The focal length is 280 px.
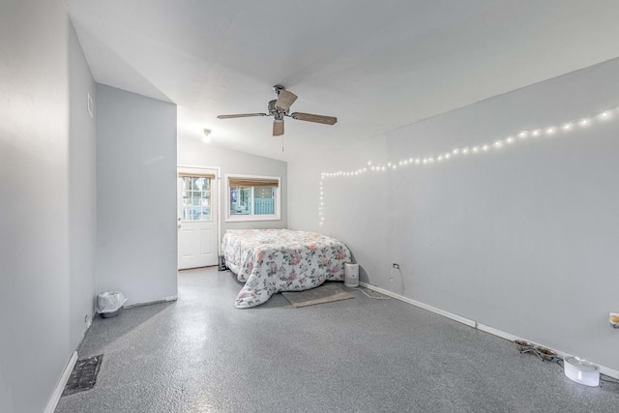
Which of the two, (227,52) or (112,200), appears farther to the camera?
(112,200)

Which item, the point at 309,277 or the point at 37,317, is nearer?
the point at 37,317

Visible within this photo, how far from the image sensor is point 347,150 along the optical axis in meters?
4.52

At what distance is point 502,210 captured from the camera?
2596 millimetres

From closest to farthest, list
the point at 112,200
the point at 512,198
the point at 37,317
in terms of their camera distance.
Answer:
the point at 37,317, the point at 512,198, the point at 112,200

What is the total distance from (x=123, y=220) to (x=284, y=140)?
2.58 metres

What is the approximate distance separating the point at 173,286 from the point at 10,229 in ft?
8.29

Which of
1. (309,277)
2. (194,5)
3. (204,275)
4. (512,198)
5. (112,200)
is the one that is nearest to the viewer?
(194,5)

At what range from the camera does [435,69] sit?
2219mm

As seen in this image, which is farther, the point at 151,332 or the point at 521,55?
the point at 151,332

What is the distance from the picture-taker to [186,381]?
194cm

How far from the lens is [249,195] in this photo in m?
5.98

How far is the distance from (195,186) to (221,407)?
4.34m

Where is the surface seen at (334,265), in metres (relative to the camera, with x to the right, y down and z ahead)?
(0.38, 0.90, 4.28)

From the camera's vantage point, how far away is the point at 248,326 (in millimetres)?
2824

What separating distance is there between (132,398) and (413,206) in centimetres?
317

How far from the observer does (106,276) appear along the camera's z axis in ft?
10.4

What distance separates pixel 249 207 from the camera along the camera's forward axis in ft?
19.6

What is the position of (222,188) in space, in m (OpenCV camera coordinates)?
(-1.72, -0.36, 5.56)

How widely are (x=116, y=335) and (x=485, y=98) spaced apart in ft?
13.6

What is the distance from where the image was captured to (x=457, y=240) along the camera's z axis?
297 cm

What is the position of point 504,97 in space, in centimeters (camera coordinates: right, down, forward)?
(178, -100, 256)

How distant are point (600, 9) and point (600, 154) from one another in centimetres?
100
